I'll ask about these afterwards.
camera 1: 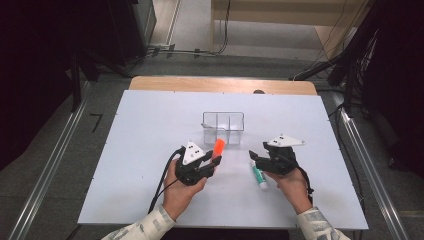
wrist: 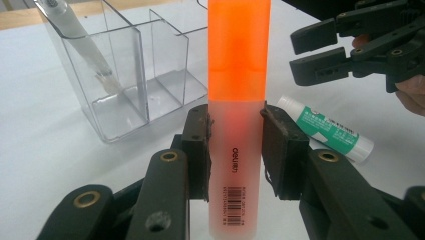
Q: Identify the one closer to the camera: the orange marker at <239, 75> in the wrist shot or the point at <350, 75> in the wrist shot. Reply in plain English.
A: The orange marker at <239, 75> in the wrist shot is closest.
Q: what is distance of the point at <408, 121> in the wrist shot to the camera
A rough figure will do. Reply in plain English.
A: That's 11 inches.
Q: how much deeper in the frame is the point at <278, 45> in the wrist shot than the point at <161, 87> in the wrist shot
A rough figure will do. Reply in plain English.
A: That's about 7 inches.
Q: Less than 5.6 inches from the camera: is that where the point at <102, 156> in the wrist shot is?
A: Nope
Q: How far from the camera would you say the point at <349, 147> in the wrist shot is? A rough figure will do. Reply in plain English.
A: Estimated at 8 inches.
